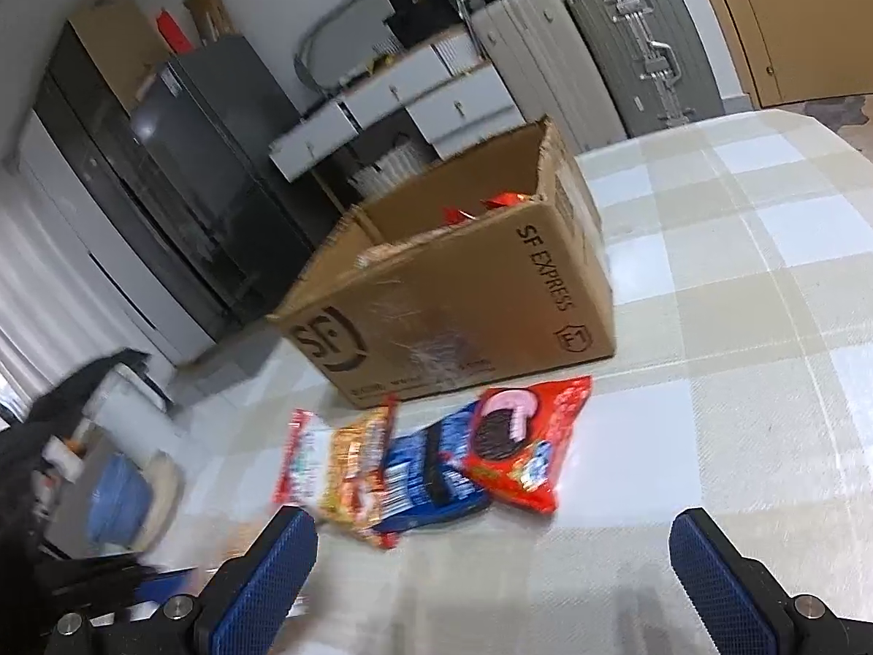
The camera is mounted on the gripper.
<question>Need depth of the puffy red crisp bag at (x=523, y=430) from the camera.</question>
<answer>22.4 cm, roughly.</answer>
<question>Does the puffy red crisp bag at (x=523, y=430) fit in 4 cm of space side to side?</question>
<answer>no</answer>
